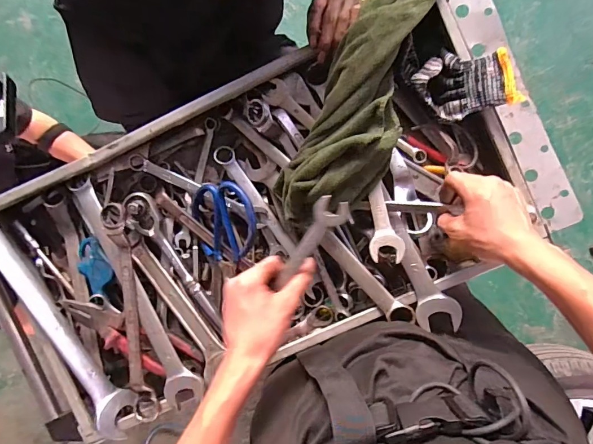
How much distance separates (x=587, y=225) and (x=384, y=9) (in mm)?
1142

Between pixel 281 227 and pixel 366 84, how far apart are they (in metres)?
0.210

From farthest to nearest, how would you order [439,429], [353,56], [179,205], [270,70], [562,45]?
[562,45], [179,205], [270,70], [353,56], [439,429]

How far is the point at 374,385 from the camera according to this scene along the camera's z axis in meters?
0.337

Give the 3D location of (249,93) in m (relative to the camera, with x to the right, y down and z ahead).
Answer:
(-0.060, -0.164, 0.521)

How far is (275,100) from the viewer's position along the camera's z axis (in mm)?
513

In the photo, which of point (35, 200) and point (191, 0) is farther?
point (191, 0)

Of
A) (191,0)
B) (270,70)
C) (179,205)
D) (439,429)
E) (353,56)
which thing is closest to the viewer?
(439,429)

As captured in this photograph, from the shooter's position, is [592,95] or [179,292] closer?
[179,292]

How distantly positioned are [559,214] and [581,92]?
0.920 m

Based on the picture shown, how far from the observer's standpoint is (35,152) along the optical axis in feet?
3.109

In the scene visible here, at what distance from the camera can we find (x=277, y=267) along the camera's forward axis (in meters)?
0.407

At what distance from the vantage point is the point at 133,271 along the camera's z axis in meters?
0.517

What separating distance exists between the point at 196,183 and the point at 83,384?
30.5cm

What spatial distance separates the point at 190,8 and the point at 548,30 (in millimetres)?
1058

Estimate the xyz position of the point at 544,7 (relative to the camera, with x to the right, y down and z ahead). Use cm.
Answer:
(73.6, -63.6, 117.5)

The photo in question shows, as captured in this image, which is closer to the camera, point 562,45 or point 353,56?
point 353,56

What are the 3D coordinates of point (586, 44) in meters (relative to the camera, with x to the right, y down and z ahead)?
(0.870, -0.530, 1.177)

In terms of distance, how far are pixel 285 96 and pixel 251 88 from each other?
44 mm

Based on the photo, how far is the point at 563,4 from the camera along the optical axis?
1.172 metres

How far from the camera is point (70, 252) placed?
560mm

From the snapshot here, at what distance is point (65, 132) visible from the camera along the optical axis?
2.903 ft

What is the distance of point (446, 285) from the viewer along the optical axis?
0.477 meters
